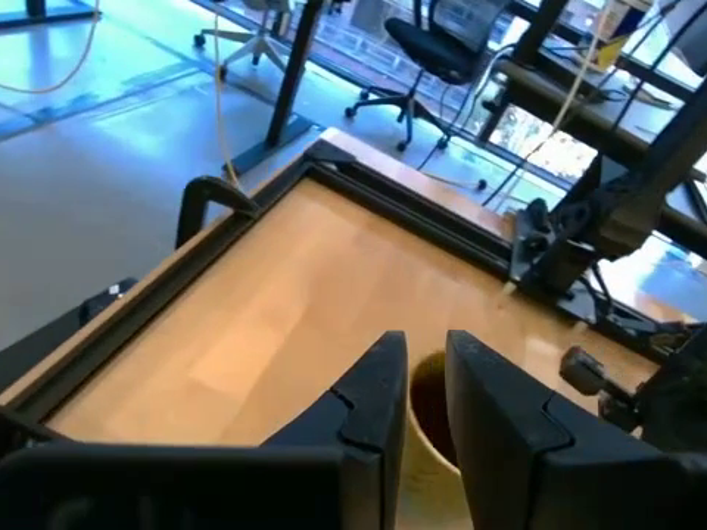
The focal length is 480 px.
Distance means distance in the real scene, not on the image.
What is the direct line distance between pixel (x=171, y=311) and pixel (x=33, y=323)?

About 1.112 m.

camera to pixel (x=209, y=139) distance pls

It's about 2.234 m away.

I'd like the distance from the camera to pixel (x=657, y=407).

Depth: 0.374 m.

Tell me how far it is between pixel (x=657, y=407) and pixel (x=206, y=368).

I'd say 0.366 m.

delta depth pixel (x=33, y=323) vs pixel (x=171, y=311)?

About 0.862 m.

